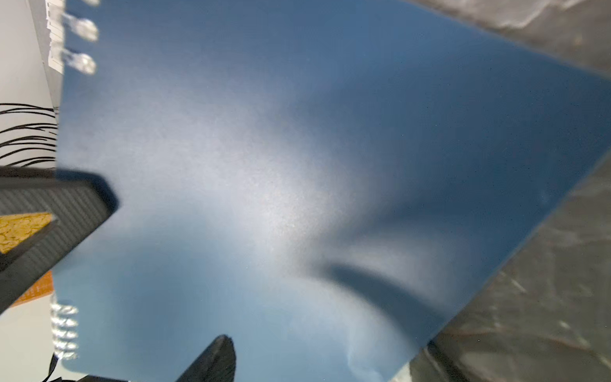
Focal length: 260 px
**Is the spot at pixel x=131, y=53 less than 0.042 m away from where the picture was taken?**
No

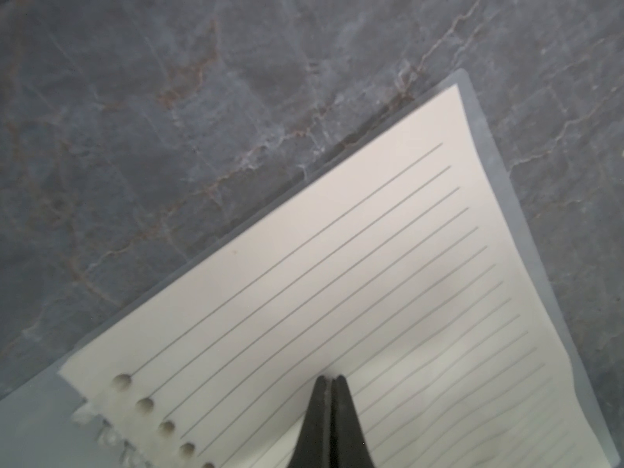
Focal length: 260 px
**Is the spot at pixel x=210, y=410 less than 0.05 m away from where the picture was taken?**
No

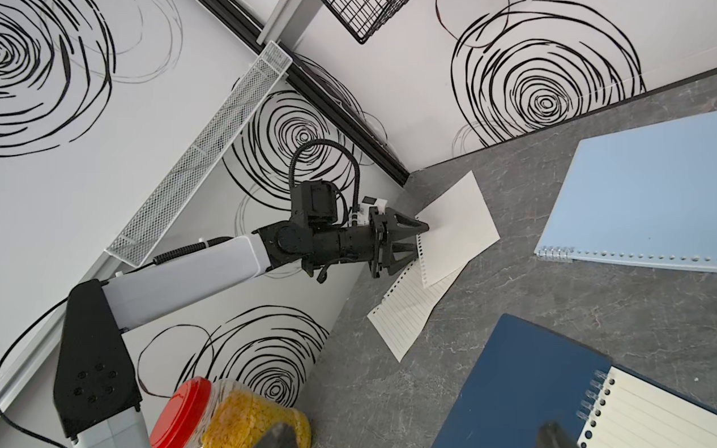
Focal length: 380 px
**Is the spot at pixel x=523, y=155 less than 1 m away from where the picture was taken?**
Yes

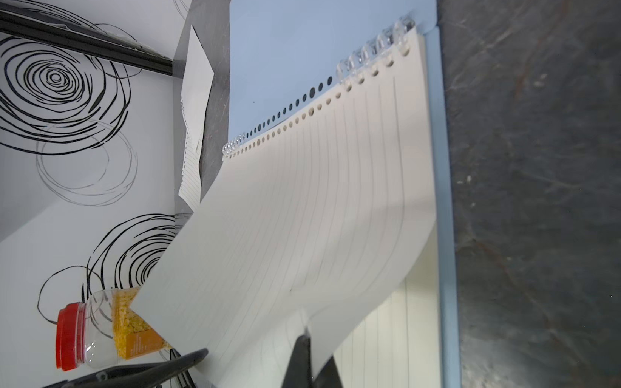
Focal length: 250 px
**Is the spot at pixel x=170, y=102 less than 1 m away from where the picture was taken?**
Yes

